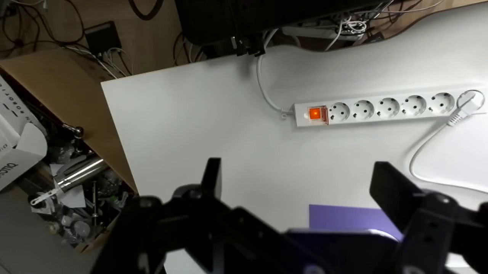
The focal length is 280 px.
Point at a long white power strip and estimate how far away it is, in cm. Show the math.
Location: (417, 104)
Opposite edges: (390, 93), (392, 120)
Span in pixels = √((392 − 390)² + (120 − 93)²) = 27 px
True span ≈ 5.0 cm
Distance from the camera = focal length × true span / span in pixels = 280 × 5.0 / 27 = 51.9 cm
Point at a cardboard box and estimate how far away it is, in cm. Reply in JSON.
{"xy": [55, 75], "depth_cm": 140.3}
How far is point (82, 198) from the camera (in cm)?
137.4
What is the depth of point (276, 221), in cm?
70.2
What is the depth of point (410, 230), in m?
0.089
